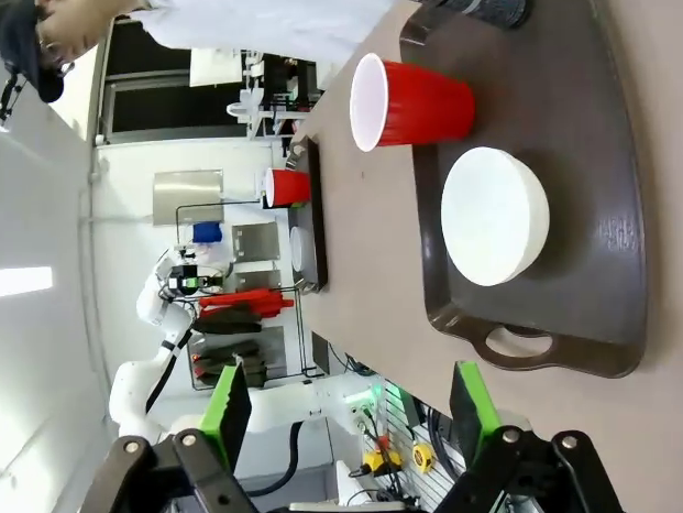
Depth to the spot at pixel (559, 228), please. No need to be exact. 29 centimeters.
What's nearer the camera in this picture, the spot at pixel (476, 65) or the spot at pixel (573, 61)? The spot at pixel (573, 61).
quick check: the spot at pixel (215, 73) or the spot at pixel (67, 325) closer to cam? The spot at pixel (215, 73).
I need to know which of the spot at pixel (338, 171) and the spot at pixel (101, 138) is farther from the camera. The spot at pixel (101, 138).
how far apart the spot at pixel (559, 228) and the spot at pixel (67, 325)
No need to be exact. 394 centimeters.
